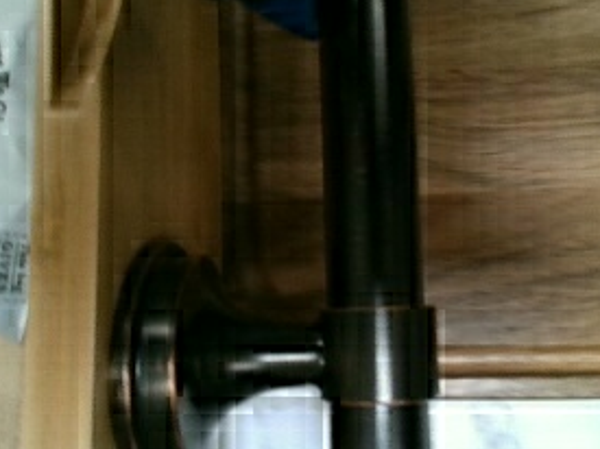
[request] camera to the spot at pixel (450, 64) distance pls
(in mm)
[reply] 220
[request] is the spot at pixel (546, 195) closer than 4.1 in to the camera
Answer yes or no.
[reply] no
